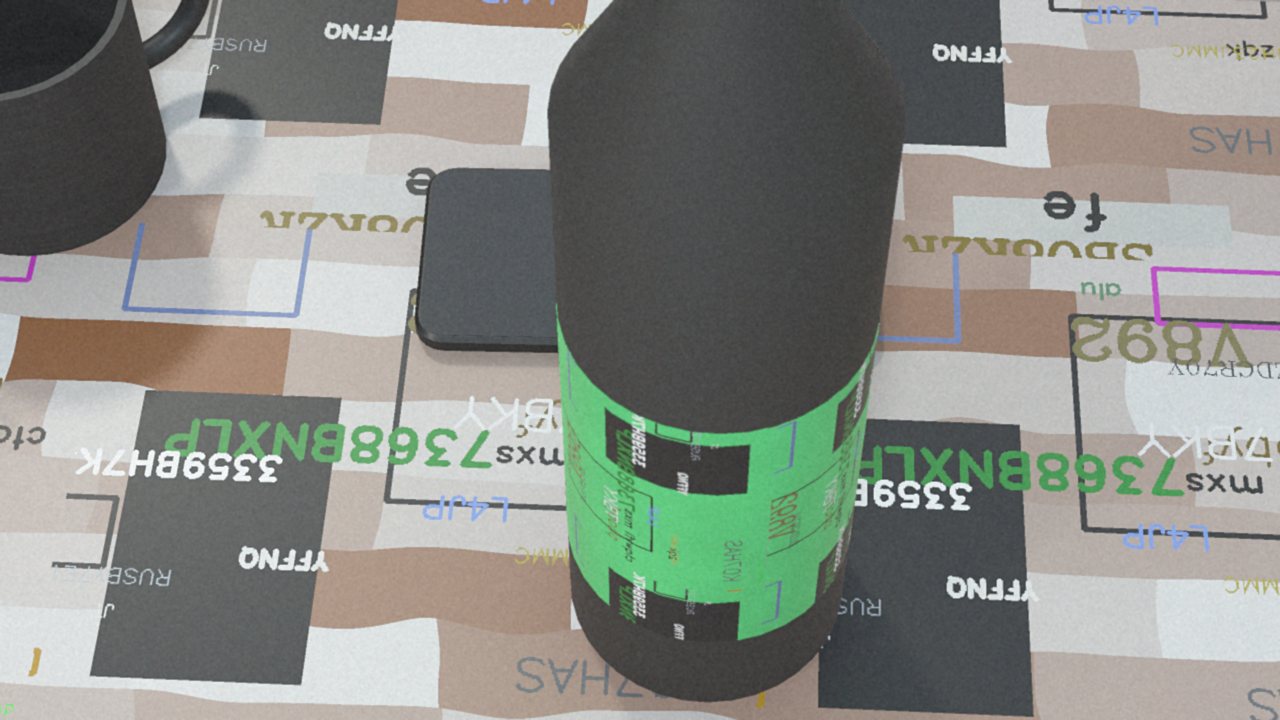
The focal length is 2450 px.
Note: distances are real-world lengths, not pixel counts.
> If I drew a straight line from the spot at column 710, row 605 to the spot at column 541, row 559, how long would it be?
0.097 m.
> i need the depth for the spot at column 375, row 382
0.835 m.
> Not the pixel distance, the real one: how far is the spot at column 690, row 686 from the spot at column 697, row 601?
0.055 m.
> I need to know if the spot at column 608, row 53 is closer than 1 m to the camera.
Yes.
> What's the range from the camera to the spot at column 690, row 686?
0.759 m.
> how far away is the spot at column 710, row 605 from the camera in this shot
0.715 m.
